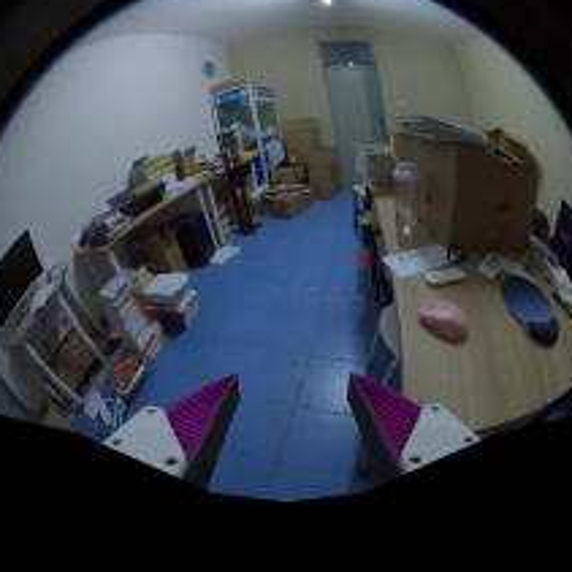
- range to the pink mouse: 34.6 centimetres
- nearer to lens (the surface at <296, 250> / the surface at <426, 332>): The surface at <426, 332>
